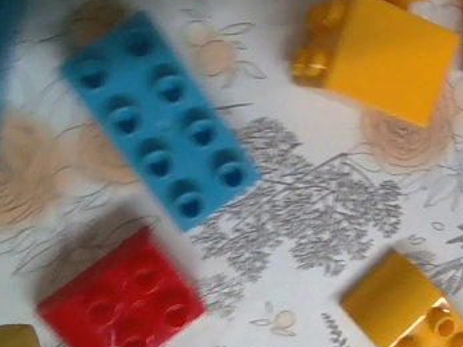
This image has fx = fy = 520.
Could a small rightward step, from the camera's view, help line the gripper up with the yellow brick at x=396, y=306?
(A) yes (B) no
A
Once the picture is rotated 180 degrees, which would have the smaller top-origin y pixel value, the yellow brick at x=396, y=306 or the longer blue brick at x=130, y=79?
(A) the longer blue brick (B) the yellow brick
B
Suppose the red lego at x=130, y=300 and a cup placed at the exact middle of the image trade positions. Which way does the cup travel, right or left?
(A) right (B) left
B
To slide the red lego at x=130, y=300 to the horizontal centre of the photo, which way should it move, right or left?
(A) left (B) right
B
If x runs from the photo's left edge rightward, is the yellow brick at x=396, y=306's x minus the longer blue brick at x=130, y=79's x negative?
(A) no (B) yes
A
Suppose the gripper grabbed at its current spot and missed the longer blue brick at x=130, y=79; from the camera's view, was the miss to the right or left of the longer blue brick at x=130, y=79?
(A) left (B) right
B
